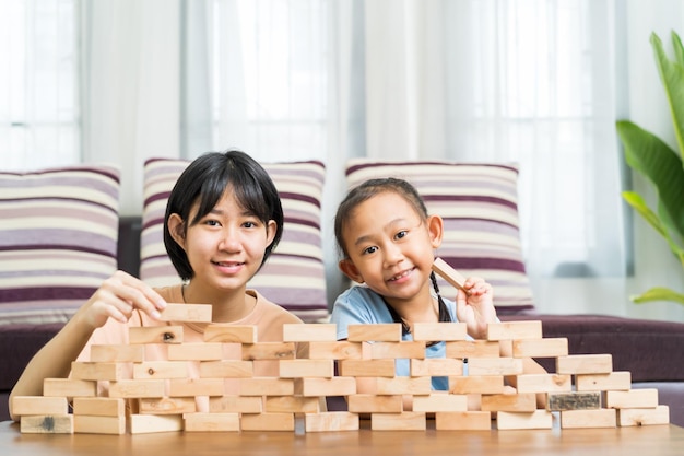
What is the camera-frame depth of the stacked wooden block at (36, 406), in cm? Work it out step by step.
Opposite edges: (12, 405), (68, 406)
True size across the view ≈ 6.0 cm
Size in the image = √((68 − 12)² + (406 − 405)²) = 56 px
Focal length ≈ 950 px
Distance = focal length × true size / size in the image = 950 × 6.0 / 56 = 101.8 cm
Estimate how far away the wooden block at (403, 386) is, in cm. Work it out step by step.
Opposite edges: (376, 385), (431, 385)
True size across the view ≈ 5.8 cm
Size in the image = 431 − 376 = 55 px
Distance = focal length × true size / size in the image = 950 × 5.8 / 55 = 100.2 cm
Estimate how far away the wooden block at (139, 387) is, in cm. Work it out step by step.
Opposite edges: (108, 388), (168, 388)
True size across the view ≈ 6.2 cm
Size in the image = 168 − 108 = 60 px
Distance = focal length × true size / size in the image = 950 × 6.2 / 60 = 98.2 cm
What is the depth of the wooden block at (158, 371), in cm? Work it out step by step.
Opposite edges: (133, 370), (189, 370)
True size across the view ≈ 5.8 cm
Size in the image = 189 − 133 = 56 px
Distance = focal length × true size / size in the image = 950 × 5.8 / 56 = 98.4 cm
